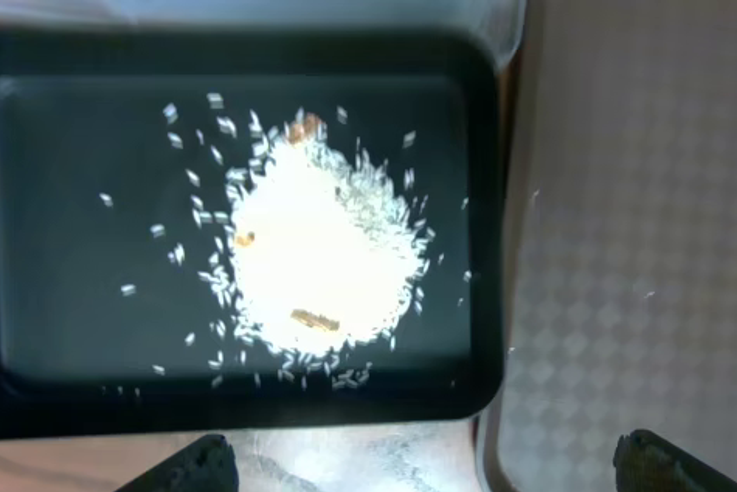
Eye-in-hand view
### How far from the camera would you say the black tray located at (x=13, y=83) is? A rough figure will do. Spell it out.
two hundred fifty-seven millimetres

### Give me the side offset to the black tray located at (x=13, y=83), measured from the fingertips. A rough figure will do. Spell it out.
left two hundred eleven millimetres

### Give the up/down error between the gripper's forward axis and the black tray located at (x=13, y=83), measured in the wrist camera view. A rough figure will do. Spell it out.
up fifty-one millimetres

